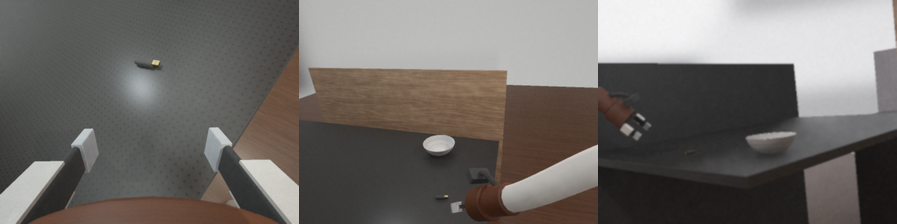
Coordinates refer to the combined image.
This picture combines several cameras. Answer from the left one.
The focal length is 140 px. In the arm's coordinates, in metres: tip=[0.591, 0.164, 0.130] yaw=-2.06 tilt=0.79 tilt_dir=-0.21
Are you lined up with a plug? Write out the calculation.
Plug: at (146, 62)
Going straight down, the gripper lands at: (168, 148)
Error right in the image ≈ -0.027 m
Error up in the image ≈ 0.138 m
Image right, in the arm's axes = (cos(yaw), sin(yaw)) = (cos(-2.06), sin(-2.06)) = (-0.470, -0.883)
Image up, in the arm's axes = (-sin(yaw), cos(yaw)) = (0.883, -0.470)
Move = error right × image right + error up × image up = -0.027 × (-0.470, -0.883) + 0.138 × (0.883, -0.470) = (0.135, -0.041) m
New position = tip + move = (0.591, 0.164) + (0.135, -0.041) = (0.726, 0.123) m
Distance to move = √(0.135² + (-0.041)²) = 0.141 m
Lined up (within 0.02 m)? 0.141 ≥ 0.02, so no
